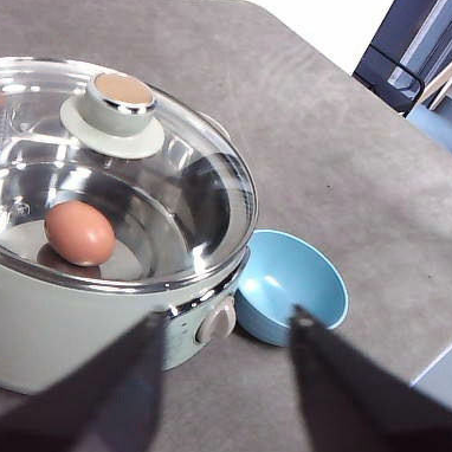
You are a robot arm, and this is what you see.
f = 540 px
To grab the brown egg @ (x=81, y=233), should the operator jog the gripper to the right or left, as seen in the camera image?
left
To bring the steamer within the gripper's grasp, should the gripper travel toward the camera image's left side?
yes
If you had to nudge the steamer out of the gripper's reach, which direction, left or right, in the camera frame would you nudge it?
left
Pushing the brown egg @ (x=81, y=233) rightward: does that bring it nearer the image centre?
yes
